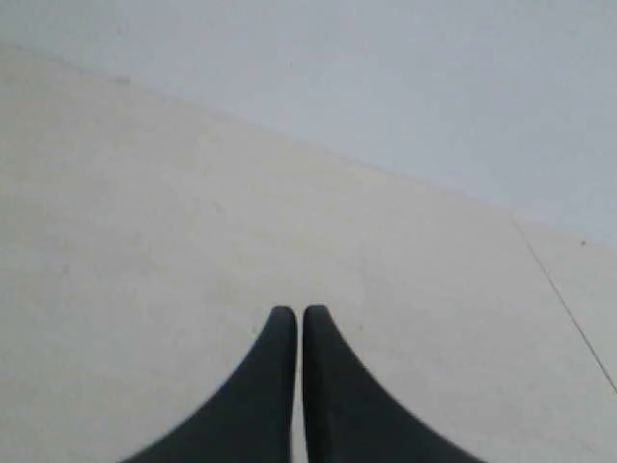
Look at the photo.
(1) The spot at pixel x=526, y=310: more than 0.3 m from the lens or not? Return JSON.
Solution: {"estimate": true}
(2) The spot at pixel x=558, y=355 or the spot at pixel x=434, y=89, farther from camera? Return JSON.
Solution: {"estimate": "spot at pixel x=434, y=89"}
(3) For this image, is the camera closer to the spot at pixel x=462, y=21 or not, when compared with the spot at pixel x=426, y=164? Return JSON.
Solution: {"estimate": true}
